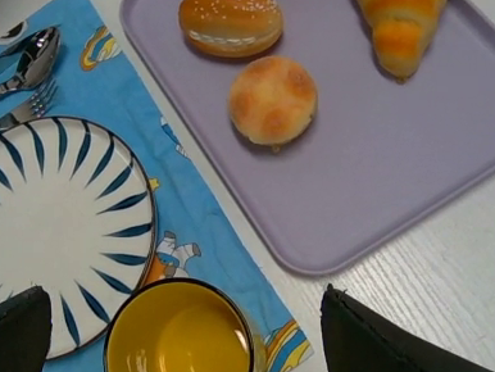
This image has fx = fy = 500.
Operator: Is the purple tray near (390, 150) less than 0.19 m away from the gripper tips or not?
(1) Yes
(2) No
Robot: (2) No
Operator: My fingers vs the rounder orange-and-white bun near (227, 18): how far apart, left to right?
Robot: right: 0.020 m
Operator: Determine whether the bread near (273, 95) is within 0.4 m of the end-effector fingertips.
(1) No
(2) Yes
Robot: (2) Yes
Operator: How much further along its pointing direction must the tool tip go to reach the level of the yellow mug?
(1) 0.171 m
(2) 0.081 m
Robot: (2) 0.081 m
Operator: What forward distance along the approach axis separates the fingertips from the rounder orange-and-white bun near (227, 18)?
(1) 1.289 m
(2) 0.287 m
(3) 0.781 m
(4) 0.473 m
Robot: (2) 0.287 m
